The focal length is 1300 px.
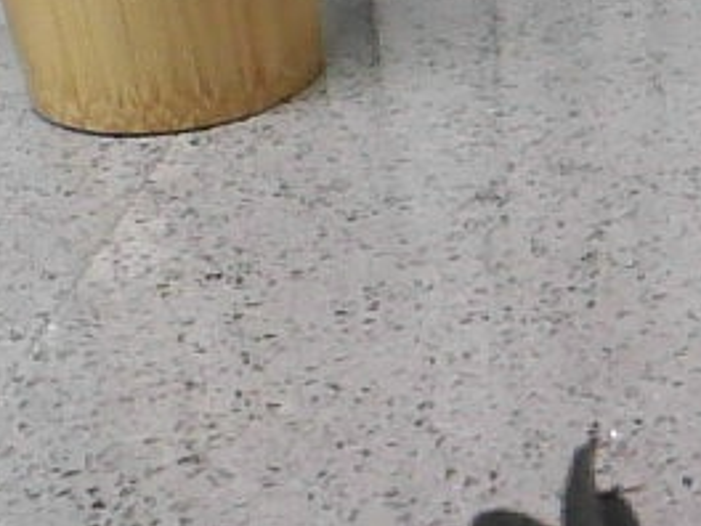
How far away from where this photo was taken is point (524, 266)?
274mm

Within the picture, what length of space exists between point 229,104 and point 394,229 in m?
0.07

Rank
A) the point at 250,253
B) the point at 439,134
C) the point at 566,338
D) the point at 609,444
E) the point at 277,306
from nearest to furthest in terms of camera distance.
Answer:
the point at 609,444 → the point at 566,338 → the point at 277,306 → the point at 250,253 → the point at 439,134

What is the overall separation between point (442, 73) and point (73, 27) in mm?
97

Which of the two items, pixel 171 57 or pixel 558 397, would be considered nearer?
pixel 558 397

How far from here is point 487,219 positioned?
293mm

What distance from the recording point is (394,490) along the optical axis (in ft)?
0.72

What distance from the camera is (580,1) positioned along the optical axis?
40.0 cm

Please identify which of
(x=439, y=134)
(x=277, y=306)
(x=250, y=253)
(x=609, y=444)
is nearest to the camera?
(x=609, y=444)

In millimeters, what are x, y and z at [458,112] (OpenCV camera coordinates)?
(28, -39, 341)

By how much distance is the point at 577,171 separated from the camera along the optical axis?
307mm

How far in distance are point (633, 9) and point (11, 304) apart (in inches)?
8.05

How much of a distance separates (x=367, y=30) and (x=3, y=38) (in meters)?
0.11

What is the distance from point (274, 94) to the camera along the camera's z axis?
35.1 centimetres

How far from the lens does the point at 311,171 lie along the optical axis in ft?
1.06

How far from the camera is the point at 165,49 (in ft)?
1.10

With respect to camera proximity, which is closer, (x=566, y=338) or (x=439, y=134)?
(x=566, y=338)

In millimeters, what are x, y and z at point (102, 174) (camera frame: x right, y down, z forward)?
(-60, -22, 334)

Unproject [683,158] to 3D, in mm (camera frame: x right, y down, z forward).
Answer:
(80, -25, 306)

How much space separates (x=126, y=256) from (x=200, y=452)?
75 mm

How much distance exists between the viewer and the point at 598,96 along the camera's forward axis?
339 mm

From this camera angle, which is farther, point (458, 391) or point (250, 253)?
point (250, 253)

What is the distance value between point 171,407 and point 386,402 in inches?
1.56
